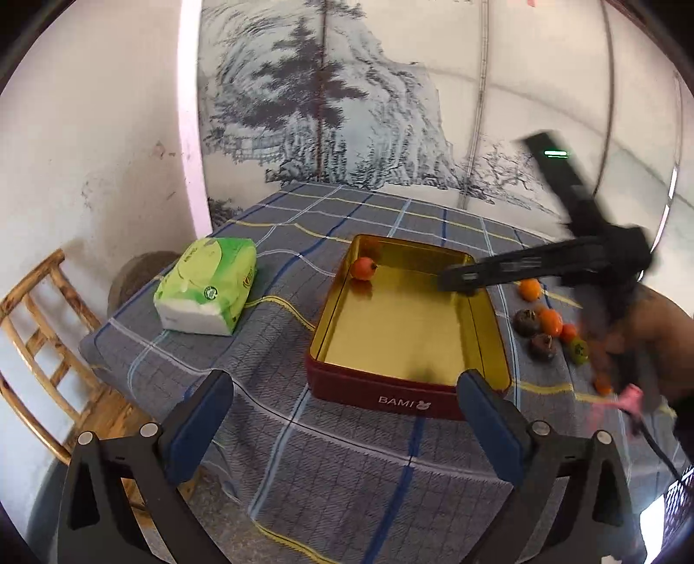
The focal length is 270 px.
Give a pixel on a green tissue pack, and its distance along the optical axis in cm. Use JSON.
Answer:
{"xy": [207, 286], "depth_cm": 26.6}

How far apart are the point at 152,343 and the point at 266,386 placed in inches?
6.29

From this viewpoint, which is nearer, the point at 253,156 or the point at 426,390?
the point at 426,390

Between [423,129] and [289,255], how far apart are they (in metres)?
0.640

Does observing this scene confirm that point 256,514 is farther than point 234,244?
No

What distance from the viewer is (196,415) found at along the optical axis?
72 millimetres

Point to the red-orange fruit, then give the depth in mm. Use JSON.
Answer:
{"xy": [363, 268], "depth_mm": 356}

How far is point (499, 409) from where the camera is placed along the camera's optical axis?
0.072 m

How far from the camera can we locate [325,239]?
1.529 ft

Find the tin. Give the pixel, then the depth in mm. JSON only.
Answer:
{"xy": [408, 329], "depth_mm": 304}

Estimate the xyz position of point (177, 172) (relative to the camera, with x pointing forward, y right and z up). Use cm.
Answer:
(83.5, -67.4, 49.2)

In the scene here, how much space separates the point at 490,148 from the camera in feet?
2.183

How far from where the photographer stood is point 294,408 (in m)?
0.215

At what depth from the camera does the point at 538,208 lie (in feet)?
2.313

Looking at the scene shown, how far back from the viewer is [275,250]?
39.3 centimetres

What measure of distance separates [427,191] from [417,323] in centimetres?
65.0

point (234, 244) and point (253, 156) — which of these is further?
point (253, 156)

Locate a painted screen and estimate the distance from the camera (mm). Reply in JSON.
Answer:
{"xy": [348, 112], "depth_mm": 691}

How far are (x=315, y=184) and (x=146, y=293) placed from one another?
1.951ft

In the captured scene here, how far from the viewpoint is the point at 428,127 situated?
0.678m

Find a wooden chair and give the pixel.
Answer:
[40, 338]

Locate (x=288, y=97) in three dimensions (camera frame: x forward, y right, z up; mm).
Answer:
(678, -184, 636)
